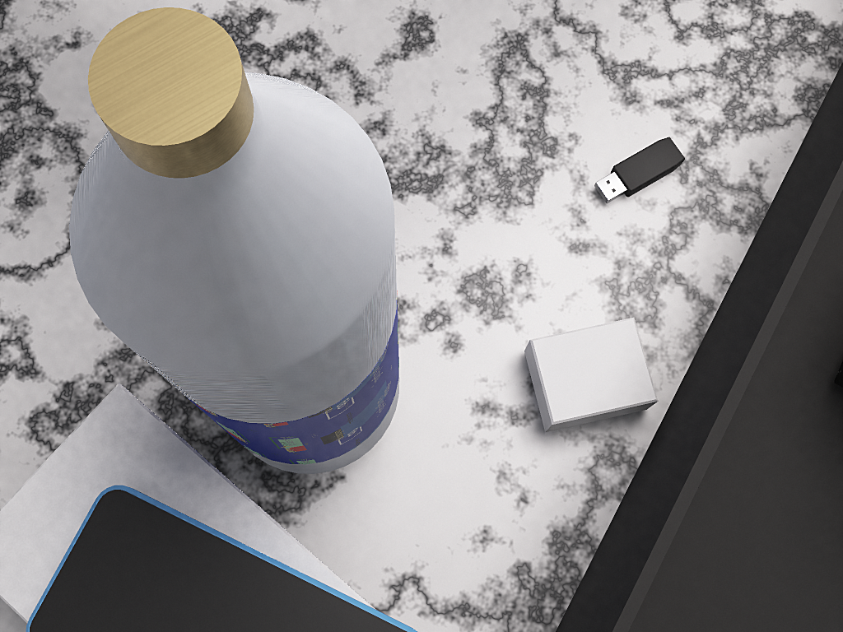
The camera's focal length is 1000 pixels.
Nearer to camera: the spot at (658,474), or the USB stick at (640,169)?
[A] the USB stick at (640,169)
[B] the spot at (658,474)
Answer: [B]
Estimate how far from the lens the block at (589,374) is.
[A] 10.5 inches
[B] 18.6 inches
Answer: [B]
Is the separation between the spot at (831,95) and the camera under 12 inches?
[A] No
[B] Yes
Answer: [A]
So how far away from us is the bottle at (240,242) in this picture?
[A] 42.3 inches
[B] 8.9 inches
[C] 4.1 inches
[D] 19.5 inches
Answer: [B]
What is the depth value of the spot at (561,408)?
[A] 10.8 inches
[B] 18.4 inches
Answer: [B]
